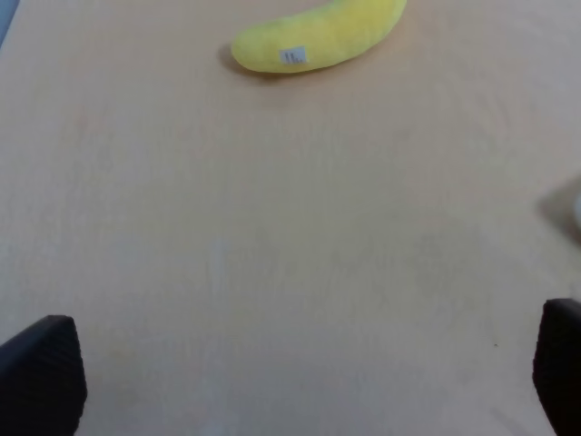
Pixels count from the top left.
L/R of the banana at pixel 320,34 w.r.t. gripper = right
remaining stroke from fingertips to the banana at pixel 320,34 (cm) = 37.2
